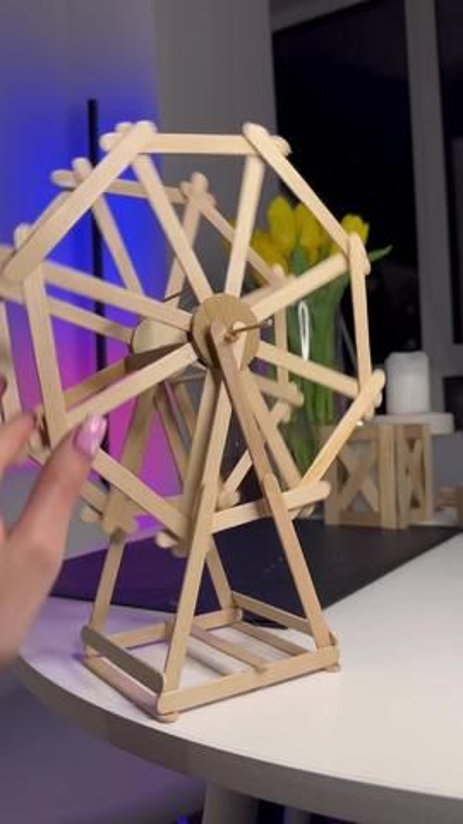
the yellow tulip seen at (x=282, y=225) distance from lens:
1.38 m
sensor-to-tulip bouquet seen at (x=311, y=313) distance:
1.38 m
